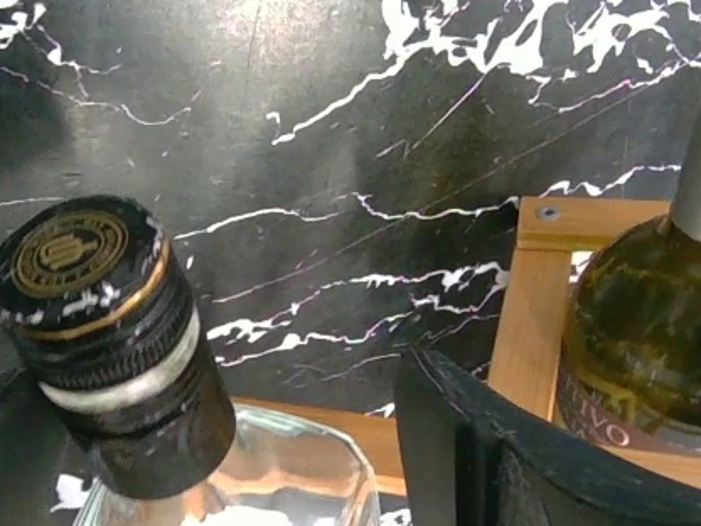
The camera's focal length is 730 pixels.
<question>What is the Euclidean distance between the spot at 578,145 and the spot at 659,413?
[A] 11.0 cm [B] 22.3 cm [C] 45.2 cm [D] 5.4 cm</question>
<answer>[A]</answer>
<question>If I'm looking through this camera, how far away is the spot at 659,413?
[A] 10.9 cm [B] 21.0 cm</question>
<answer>[B]</answer>
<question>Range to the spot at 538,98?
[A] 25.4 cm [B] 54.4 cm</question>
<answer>[A]</answer>
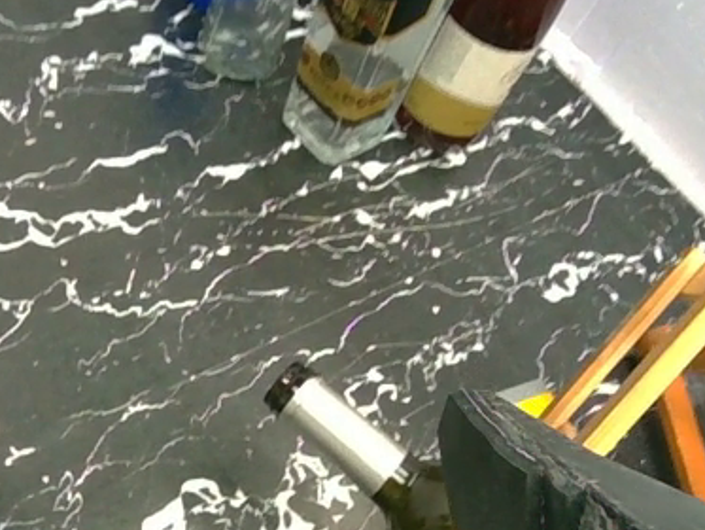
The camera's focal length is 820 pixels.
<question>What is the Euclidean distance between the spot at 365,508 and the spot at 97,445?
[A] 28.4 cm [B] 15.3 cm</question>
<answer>[B]</answer>
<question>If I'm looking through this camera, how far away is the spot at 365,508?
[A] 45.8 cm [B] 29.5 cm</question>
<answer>[A]</answer>
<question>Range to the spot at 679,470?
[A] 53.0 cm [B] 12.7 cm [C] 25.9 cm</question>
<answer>[A]</answer>
